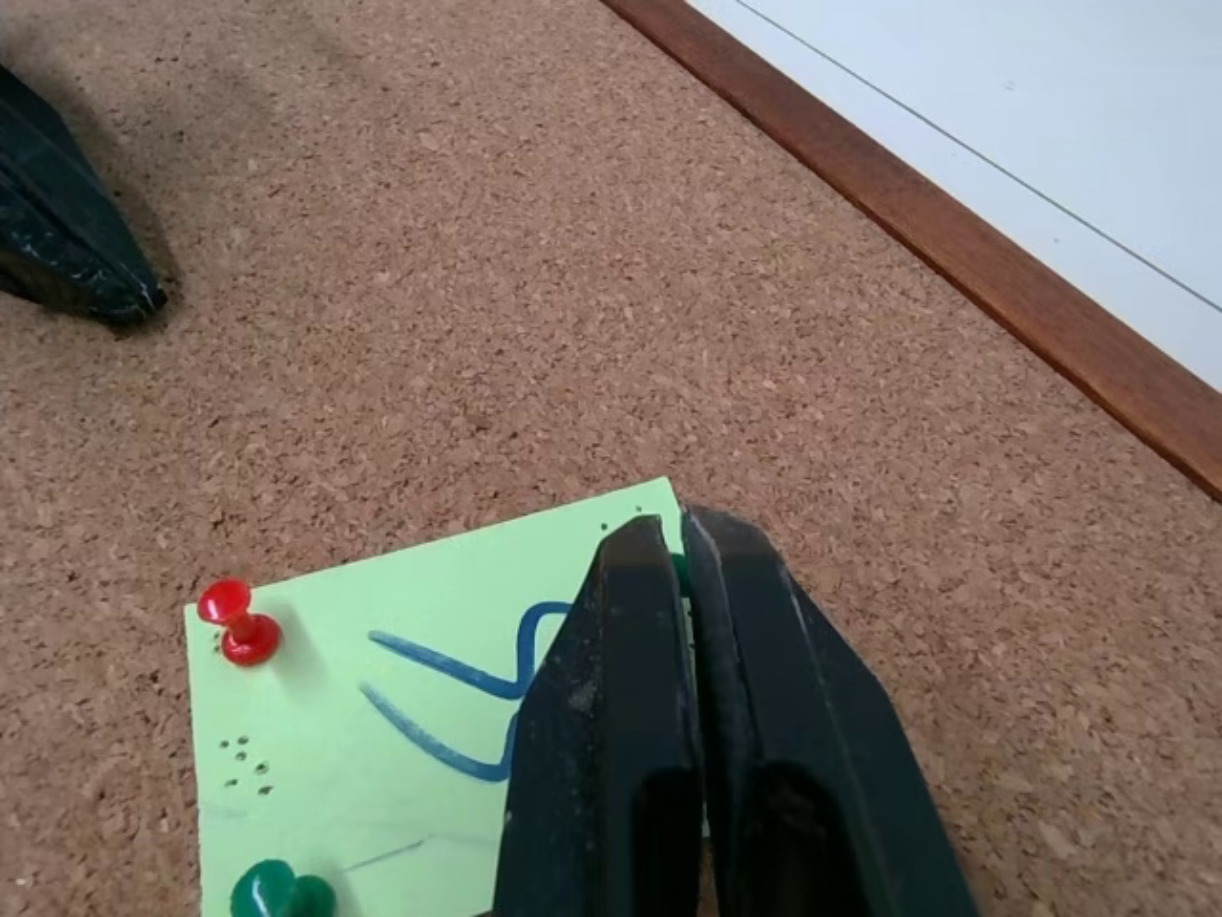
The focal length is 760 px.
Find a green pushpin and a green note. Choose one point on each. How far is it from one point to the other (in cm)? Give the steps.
Green pushpin: at (270, 889), depth ≈ 8.9 cm
Green note: at (312, 778), depth ≈ 10.0 cm
Offset in the image plane ≈ 0.8 cm
Depth offset = 10.0 - 8.9 = 1.1 cm
Total distance = √(offset in the image plane² + depth offset²) = √(0.8² + 1.1²) = 1.4 cm
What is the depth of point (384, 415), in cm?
13.3
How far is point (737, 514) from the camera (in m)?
0.122
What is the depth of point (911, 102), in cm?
20.5
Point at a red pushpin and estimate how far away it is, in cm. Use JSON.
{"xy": [252, 635], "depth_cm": 10.8}
